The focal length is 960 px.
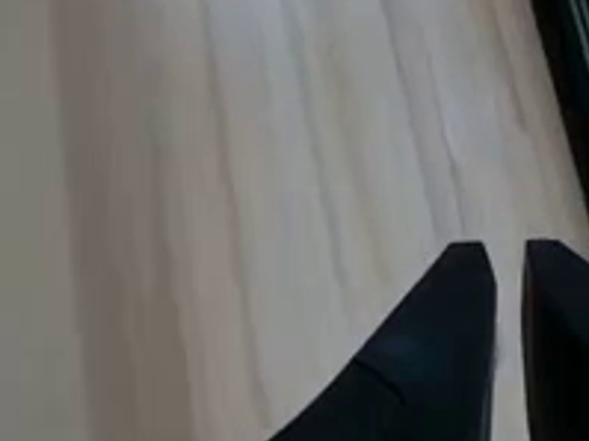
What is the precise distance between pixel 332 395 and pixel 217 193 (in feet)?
0.596

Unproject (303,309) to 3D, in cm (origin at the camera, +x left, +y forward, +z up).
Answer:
(-0.3, 26.2, -2.3)

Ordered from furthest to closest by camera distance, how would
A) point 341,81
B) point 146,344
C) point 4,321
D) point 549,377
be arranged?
point 341,81
point 146,344
point 4,321
point 549,377

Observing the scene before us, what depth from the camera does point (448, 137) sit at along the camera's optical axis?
35.0cm

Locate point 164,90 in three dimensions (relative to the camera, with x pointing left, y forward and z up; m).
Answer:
(0.032, 0.247, 0.033)

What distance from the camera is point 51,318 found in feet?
0.668

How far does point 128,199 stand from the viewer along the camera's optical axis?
0.746ft

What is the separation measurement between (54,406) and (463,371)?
0.462 feet

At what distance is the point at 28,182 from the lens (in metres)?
0.209

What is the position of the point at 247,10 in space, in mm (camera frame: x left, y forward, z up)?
(13, 282, 62)

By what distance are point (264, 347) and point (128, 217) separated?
0.161 feet

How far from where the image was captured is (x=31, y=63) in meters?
0.217

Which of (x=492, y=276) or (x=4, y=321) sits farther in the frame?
(x=4, y=321)

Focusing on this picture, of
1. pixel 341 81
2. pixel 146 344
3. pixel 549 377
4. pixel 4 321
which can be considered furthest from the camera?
pixel 341 81

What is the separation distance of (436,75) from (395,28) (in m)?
0.027

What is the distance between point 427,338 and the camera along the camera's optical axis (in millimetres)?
79

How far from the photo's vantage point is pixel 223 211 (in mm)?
250

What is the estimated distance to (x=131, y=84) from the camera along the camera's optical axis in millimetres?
239

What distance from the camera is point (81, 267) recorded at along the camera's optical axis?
21.2cm

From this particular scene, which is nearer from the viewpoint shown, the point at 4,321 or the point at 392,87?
the point at 4,321

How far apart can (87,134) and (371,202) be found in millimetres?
106

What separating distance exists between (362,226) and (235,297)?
63 millimetres

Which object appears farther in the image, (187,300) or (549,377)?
(187,300)
